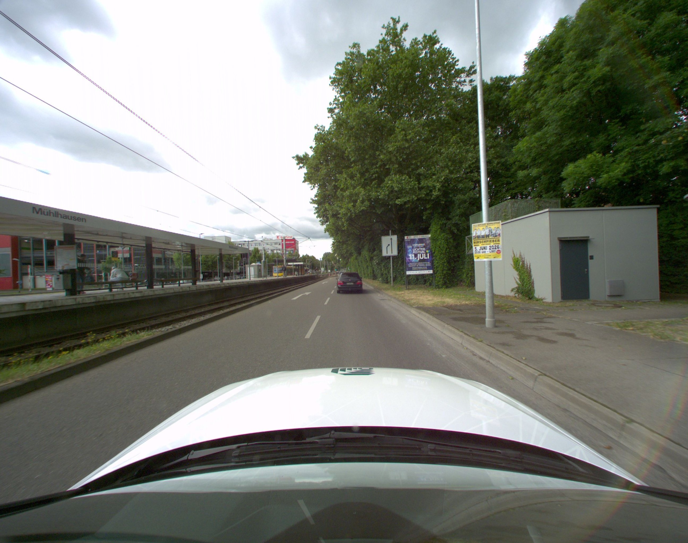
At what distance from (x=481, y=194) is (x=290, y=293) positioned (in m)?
14.6

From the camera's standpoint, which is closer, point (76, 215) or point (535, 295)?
point (76, 215)

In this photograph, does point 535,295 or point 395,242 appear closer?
point 535,295

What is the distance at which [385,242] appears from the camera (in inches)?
835

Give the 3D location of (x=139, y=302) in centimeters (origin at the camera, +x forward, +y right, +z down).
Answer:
(1105, -897, 138)

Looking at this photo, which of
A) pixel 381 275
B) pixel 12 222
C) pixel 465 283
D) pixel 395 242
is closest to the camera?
pixel 12 222

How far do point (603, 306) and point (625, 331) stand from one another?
407cm

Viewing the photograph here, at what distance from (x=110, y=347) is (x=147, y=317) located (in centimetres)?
718

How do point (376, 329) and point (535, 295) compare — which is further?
point (535, 295)

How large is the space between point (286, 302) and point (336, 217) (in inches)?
432

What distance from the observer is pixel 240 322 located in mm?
7983

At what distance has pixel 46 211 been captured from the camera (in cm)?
755

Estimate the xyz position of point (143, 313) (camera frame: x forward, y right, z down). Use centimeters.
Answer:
(1117, -893, 186)

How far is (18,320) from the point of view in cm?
705

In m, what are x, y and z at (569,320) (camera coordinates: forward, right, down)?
(6.07, 5.20, 1.19)

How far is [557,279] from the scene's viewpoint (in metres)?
9.48

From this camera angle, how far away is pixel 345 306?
11.2 metres

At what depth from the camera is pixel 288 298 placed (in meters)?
14.7

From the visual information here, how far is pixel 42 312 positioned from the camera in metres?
7.09

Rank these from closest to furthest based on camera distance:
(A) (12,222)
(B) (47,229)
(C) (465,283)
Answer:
1. (A) (12,222)
2. (B) (47,229)
3. (C) (465,283)

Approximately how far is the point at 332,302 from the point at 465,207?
35.8 feet

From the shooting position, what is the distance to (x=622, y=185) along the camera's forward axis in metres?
11.9

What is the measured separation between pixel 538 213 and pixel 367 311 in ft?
24.9
